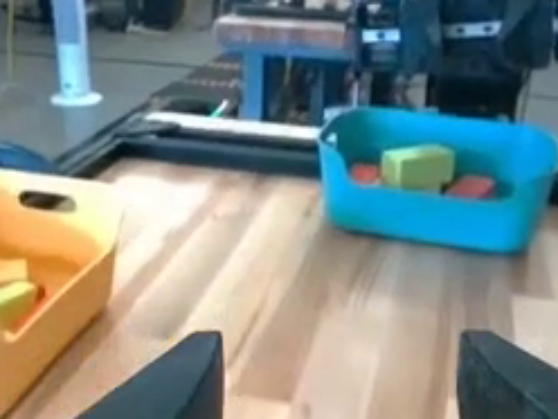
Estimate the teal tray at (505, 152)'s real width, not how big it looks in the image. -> 0.19 m
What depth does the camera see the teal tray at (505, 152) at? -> 0.69 m
